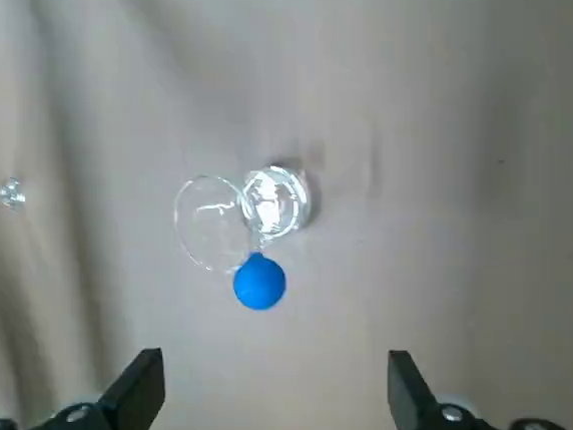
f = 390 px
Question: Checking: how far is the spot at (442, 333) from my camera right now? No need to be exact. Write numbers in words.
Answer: Sixteen inches.

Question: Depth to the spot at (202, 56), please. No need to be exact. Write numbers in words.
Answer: Eighteen inches.

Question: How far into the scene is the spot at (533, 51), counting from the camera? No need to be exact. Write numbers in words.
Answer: Twelve inches.

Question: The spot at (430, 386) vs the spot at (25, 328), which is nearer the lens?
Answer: The spot at (430, 386).

